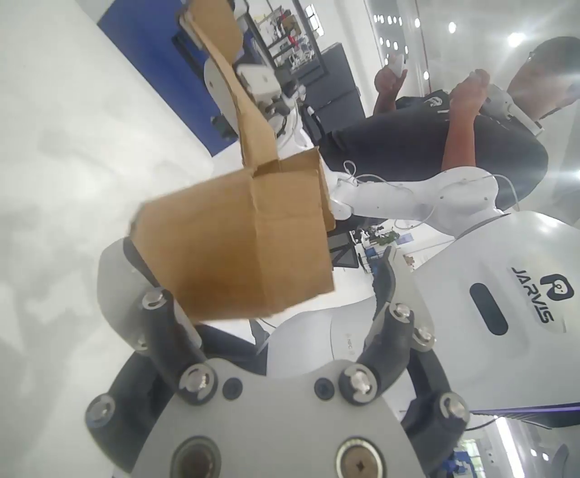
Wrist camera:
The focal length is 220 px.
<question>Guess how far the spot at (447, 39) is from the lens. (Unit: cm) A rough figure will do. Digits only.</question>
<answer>413</answer>
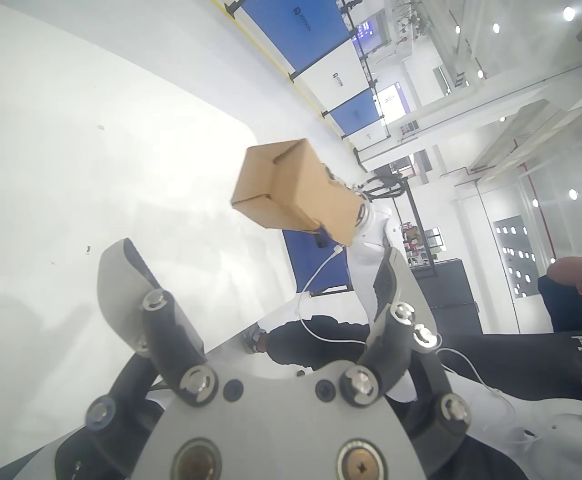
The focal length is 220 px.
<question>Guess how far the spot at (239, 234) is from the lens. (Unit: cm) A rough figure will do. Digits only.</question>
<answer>56</answer>
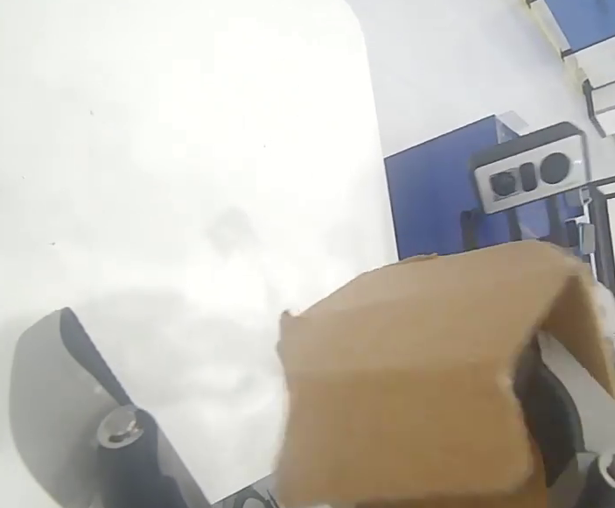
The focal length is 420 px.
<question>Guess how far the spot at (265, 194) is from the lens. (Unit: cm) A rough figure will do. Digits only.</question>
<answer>48</answer>
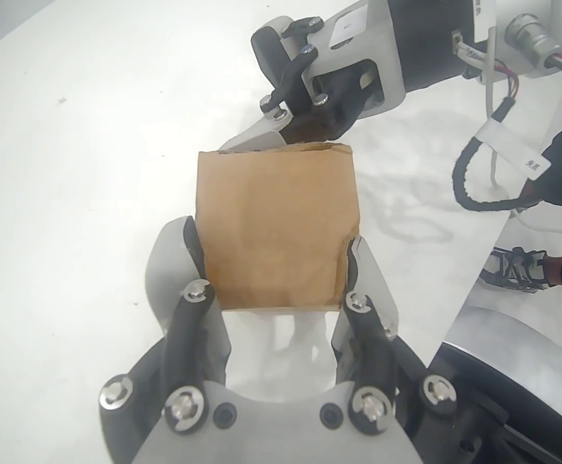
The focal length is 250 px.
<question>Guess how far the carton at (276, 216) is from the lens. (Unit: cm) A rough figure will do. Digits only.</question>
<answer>12</answer>
